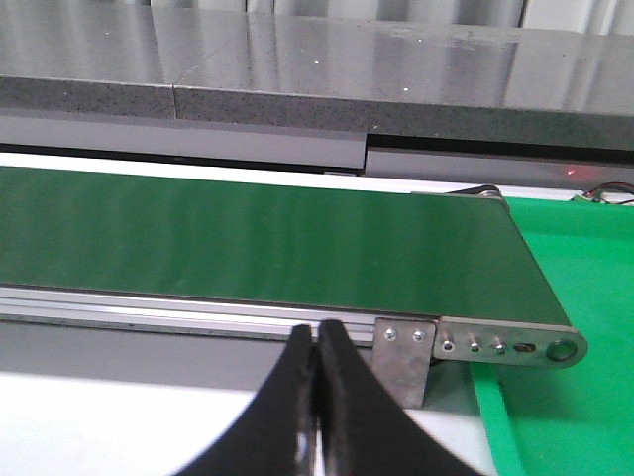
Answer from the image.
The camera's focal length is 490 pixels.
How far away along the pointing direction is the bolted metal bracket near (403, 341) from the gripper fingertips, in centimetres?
13.8cm
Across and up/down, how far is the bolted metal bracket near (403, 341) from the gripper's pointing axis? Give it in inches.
right by 1.8in and down by 3.4in
